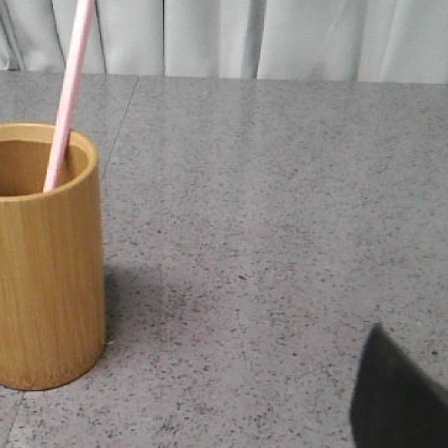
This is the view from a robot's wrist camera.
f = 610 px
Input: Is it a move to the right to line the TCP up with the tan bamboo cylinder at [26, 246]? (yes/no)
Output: No.
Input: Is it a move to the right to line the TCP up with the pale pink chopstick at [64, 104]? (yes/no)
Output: No.
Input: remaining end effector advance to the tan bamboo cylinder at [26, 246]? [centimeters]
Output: 17
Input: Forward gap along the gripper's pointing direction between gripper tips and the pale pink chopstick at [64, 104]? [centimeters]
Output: 21
